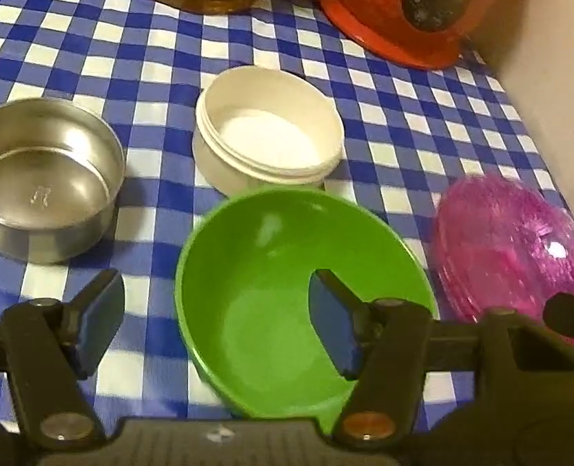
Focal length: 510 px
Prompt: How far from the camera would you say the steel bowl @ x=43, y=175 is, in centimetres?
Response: About 34.2 cm

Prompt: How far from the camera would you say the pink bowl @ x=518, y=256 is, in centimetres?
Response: About 44.5 cm

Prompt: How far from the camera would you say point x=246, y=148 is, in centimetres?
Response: About 42.6 cm

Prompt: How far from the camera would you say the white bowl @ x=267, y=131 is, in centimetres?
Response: About 44.7 cm

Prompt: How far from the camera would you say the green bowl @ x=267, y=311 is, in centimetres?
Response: About 32.6 cm

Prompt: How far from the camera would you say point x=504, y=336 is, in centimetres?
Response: About 9.1 cm

